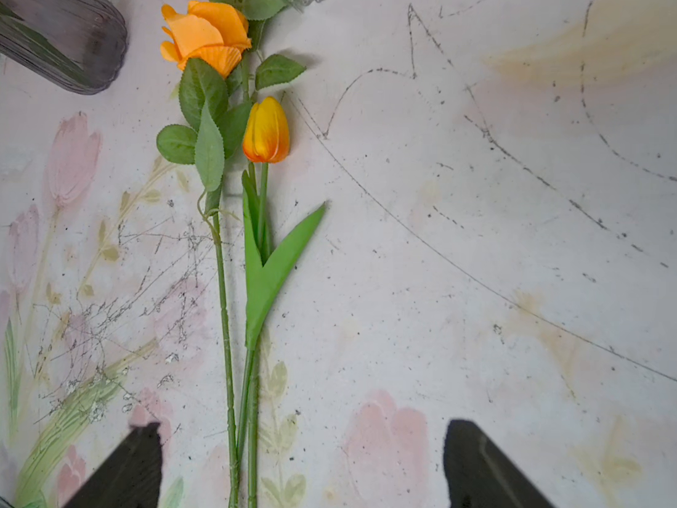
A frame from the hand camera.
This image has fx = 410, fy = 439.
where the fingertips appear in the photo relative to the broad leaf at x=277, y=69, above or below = below
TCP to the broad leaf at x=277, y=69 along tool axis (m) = 0.26
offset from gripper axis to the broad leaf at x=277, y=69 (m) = left by 0.02, up by 0.04
